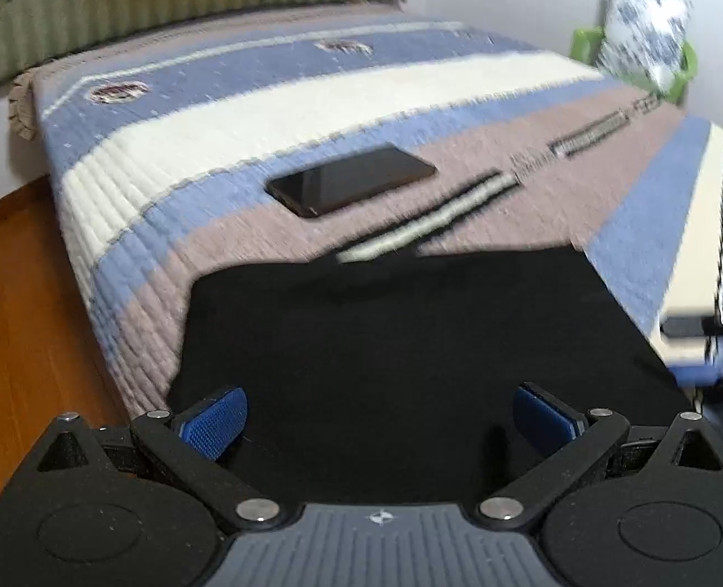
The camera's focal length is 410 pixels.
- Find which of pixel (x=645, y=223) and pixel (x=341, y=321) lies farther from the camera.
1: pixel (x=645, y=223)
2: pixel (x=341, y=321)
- 1
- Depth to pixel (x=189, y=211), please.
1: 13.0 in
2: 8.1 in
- 1
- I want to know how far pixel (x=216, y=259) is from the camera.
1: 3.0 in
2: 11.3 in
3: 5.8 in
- 2
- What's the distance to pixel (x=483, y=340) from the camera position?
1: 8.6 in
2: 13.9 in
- 1
